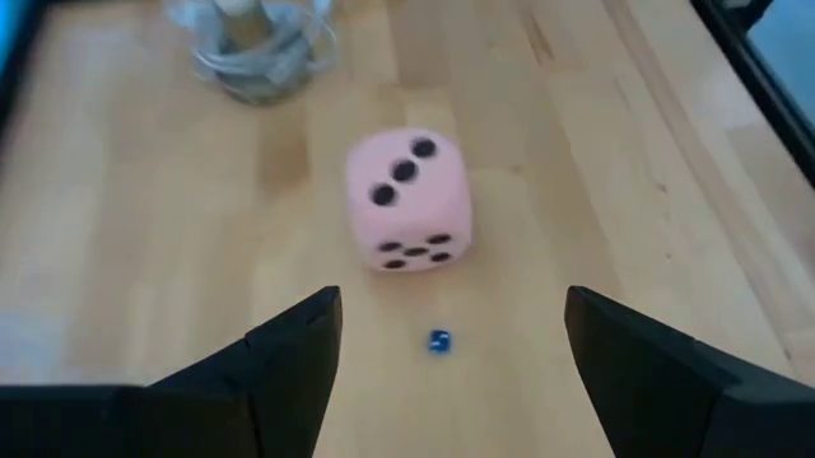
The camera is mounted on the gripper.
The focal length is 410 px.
Prompt: What's the depth of the lone die seen at x=408, y=201 in this frame?
Response: 268 millimetres

Prompt: What's the depth of the tiny blue die seen at x=438, y=342 in this frame?
Response: 301 millimetres

Prompt: would the lone die seen at x=408, y=201 be more than 160 millimetres across
Response: no

